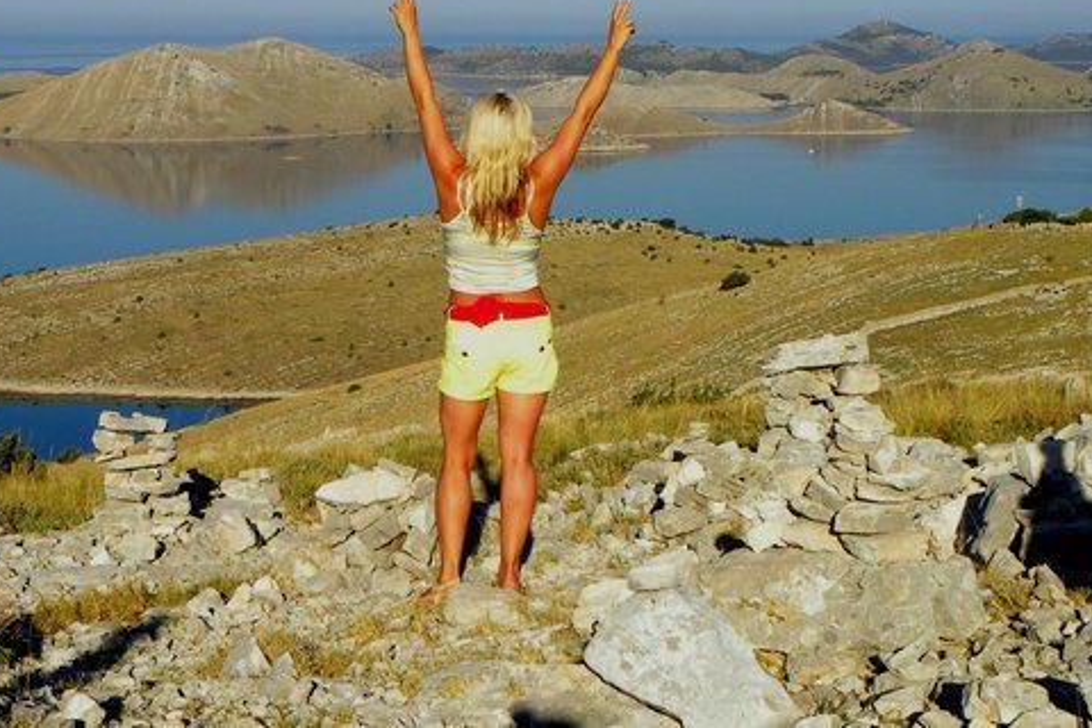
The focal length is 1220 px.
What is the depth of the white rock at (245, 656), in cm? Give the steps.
Edges: (222, 667), (269, 667)
Physical span ≈ 26.1 cm
Apparent span = 269 − 222 = 47 px
Distance from the camera = focal length × physical span / apparent span = 1220 × 26.1 / 47 = 677.5 cm
